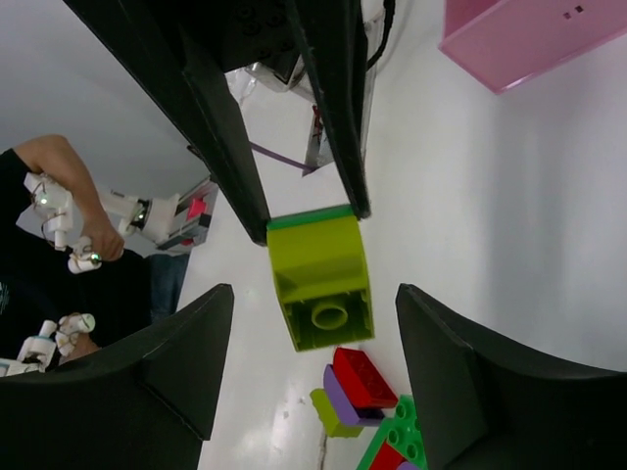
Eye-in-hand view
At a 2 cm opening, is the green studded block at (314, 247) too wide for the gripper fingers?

yes

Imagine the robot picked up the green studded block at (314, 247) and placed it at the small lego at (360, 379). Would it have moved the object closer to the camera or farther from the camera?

farther

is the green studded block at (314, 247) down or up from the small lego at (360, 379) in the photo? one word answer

up

